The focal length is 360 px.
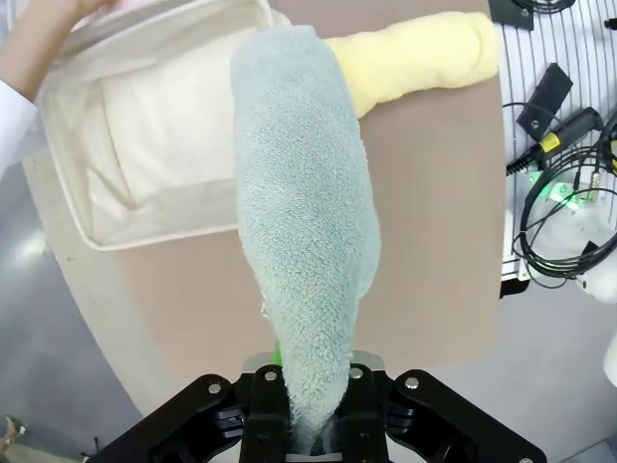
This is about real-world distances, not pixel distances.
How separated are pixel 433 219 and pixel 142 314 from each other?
1.601ft

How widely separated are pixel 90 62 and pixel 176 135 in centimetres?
15.7

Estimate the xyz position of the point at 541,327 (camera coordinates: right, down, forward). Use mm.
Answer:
(1313, 528, 1678)

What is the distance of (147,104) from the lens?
1.374 feet

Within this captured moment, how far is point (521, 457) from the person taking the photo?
0.218ft

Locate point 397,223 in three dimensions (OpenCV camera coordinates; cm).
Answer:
(12.3, -1.1, 49.0)

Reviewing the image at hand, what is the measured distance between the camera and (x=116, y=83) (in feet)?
1.325

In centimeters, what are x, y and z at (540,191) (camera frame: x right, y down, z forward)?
(44.5, -7.8, 58.8)

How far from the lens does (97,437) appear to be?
2165 millimetres

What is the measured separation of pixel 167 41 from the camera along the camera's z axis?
32.8 centimetres

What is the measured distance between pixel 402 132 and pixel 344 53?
14.0 centimetres

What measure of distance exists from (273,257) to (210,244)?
0.400 metres

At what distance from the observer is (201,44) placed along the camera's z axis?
38.6 centimetres

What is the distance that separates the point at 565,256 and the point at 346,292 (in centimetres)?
58.1

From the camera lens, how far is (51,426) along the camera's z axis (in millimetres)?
2178

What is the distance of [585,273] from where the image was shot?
1.488ft

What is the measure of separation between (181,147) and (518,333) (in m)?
1.929

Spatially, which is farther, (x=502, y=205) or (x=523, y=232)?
(x=523, y=232)

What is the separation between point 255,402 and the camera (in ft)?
0.316

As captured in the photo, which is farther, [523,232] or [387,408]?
[523,232]

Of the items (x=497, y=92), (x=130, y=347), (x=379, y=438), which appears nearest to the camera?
(x=379, y=438)

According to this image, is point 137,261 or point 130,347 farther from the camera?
point 130,347

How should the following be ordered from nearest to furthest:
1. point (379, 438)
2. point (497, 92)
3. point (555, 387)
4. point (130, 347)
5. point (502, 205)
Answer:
point (379, 438), point (497, 92), point (502, 205), point (130, 347), point (555, 387)
